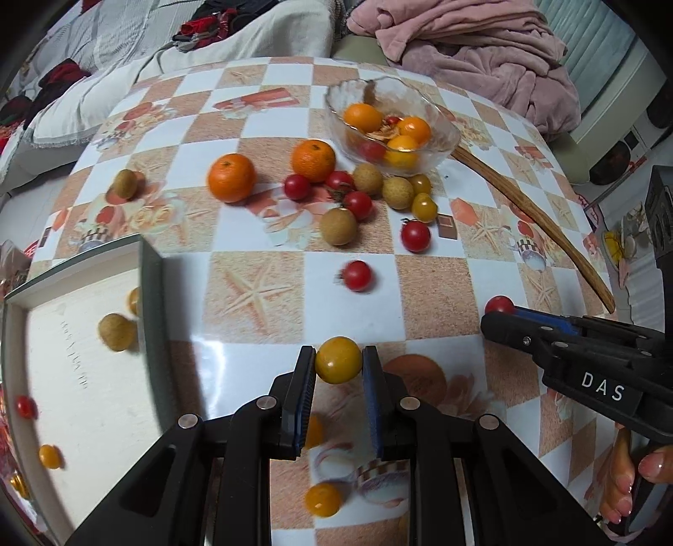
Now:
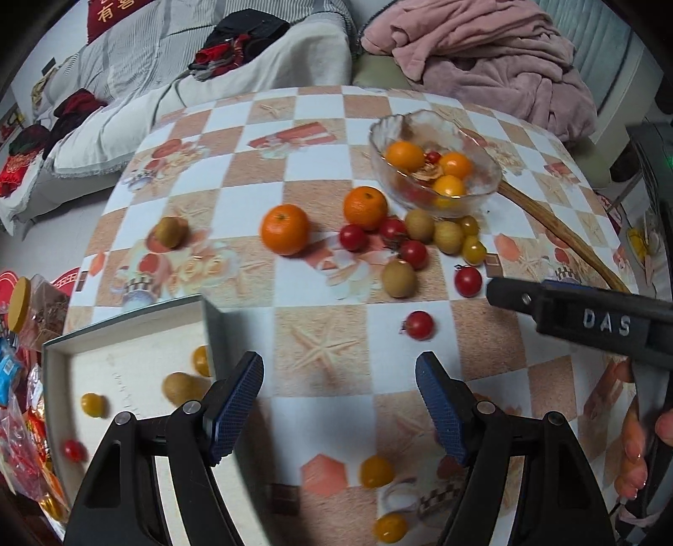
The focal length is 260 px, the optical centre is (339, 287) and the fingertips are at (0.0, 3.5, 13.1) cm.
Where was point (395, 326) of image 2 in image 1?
[332, 274]
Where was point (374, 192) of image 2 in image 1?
[322, 144]
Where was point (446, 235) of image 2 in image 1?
[394, 189]
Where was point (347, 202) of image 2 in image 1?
[294, 154]
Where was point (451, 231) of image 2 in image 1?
[400, 185]
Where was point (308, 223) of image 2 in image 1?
[256, 174]
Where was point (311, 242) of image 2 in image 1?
[257, 192]
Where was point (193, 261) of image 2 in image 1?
[144, 211]
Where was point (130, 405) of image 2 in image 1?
[73, 352]
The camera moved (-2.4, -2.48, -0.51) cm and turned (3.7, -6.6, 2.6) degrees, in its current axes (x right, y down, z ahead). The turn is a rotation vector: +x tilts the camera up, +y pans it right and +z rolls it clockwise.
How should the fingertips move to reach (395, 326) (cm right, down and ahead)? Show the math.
Match in image 1: (332, 274)
Lens distortion: small
Corrected for the turn = (332, 274) rotated by (-3.7, 6.6, -2.6) degrees = (362, 290)
Parallax in y = 290 - 326 = -36 px
Pixels from centre = 290 - 287 = 3 px
Depth = (focal length * move down - pixels from centre * move ahead) / parallax = (260 * (-2.48) - 3 * (-0.51)) / (-36) = (-644.8 - (-1.53)) / (-36) = -643.27 / (-36) = 17.9 cm
Right of the camera ≈ 4.0 cm
Down from the camera ≈ 2.8 cm
Offset = (right, down, depth) - fingertips = (4.0, 2.8, 17.9) - (0.0, 3.5, 13.1) = (4.0, -0.7, 4.8) cm
Between the fingers? no
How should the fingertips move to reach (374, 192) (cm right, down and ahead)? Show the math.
Match in image 1: (322, 144)
Lens distortion: too large to triangulate
Depth ≈ 19.3 cm
Right of the camera ≈ 2.7 cm
Down from the camera ≈ -7.4 cm
Offset = (right, down, depth) - fingertips = (2.7, -7.4, 19.3) - (0.0, 3.5, 13.1) = (2.7, -10.9, 6.2) cm
Between the fingers? no
